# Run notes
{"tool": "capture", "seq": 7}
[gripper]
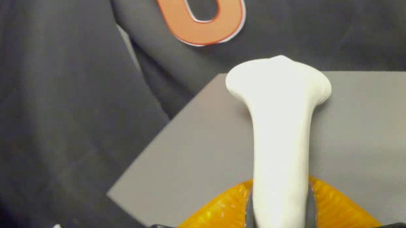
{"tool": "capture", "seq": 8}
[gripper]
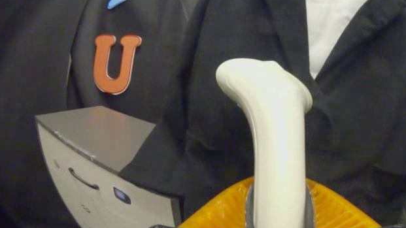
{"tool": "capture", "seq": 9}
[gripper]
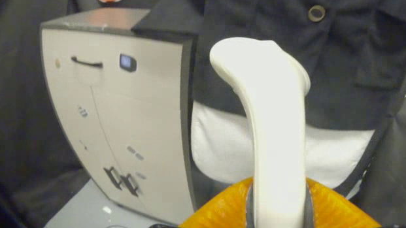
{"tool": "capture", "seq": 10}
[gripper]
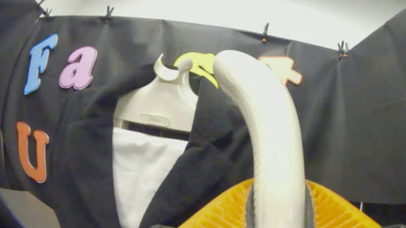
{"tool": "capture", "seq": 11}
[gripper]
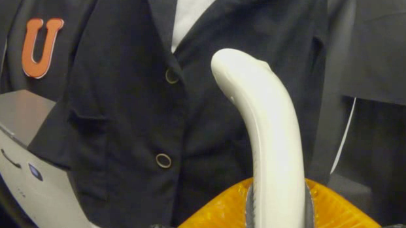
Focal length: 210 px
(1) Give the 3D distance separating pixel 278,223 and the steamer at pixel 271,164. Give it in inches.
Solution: 1.5 in
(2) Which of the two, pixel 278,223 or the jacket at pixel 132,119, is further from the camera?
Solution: the jacket at pixel 132,119
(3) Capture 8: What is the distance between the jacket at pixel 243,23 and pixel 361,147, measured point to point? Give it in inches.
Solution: 9.8 in
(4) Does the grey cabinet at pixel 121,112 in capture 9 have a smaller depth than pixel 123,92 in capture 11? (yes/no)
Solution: no
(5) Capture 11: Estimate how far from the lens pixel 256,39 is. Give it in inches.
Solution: 10.4 in
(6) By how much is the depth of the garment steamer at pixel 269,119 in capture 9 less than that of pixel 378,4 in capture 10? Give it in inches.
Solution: 31.7 in
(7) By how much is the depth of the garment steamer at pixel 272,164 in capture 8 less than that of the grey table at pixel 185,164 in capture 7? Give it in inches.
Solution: 3.3 in
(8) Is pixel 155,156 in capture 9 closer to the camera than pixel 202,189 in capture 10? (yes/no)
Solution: no
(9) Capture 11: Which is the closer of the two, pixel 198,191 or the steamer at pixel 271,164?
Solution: the steamer at pixel 271,164
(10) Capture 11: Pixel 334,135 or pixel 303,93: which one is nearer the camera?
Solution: pixel 303,93
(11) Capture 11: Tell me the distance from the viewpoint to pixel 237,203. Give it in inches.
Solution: 4.2 in
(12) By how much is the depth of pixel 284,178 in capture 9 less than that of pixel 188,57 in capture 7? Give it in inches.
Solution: 18.8 in
